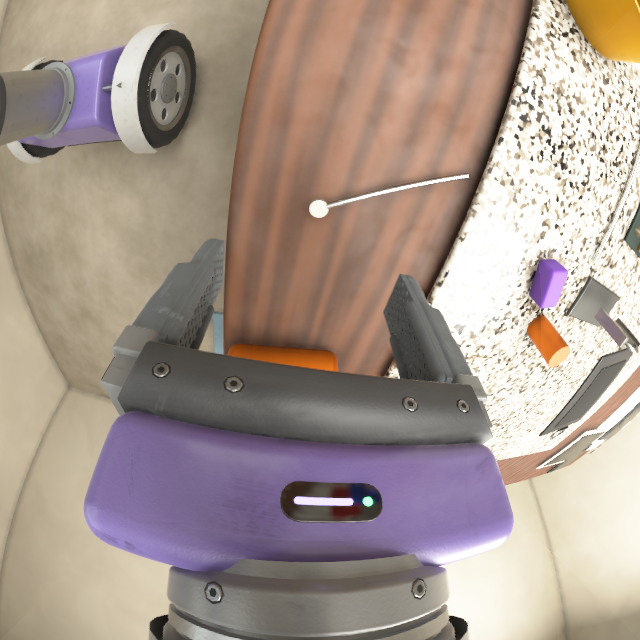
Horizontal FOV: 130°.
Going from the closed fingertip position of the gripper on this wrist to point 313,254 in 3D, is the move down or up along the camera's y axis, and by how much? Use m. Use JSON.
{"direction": "up", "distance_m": 0.023}

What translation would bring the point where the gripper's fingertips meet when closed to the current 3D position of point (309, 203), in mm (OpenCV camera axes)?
(-1, -53, 21)

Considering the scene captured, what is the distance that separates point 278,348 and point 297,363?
0.078 ft

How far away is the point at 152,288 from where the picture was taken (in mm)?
1058

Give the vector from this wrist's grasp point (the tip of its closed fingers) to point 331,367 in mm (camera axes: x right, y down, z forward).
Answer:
(15, 64, 86)

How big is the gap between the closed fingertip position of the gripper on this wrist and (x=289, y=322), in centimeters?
9.0

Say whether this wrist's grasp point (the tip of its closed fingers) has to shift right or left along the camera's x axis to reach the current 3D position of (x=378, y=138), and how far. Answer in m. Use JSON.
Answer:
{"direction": "right", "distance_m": 0.041}

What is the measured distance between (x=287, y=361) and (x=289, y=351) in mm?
12

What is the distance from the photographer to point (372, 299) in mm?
222

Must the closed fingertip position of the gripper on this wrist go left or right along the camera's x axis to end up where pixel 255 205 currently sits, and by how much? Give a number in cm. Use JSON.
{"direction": "left", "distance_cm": 3.7}

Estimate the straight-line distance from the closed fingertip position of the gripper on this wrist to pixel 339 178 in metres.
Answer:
0.069

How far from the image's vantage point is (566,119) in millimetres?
107

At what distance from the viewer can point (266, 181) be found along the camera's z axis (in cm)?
16.2

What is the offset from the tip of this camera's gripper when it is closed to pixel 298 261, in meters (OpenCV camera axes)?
(-0.010, -0.019, 0.048)

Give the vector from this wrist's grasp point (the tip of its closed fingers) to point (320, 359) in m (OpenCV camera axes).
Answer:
(0.006, 0.057, 0.091)

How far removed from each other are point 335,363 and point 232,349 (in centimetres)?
9.2

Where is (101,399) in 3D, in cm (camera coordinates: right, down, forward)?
(-161.5, 58.7, 158.7)

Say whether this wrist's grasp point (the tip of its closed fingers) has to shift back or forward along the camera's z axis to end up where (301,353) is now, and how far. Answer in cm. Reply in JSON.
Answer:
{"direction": "forward", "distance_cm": 9.4}

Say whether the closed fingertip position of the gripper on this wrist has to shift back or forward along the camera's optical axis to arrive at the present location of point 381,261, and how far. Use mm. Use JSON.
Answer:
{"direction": "forward", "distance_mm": 49}

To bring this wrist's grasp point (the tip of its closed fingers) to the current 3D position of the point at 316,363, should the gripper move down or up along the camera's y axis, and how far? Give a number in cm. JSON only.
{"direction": "down", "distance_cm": 6.0}
